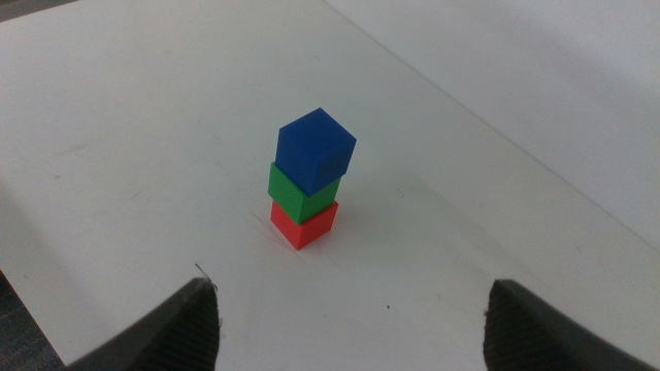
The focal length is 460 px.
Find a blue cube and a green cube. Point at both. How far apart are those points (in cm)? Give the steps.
Blue cube: pixel (315, 142), depth ≈ 40.5 cm
Green cube: pixel (301, 206), depth ≈ 44.5 cm
Difference in the image plane ≈ 5.9 cm
Depth difference = 44.5 - 40.5 = 4.0 cm
Straight-line distance = √(difference in the image plane² + depth difference²) = √(5.9² + 4.0²) = 7.1 cm
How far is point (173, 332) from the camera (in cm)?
8.7
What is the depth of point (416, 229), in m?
0.56
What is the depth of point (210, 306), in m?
0.11
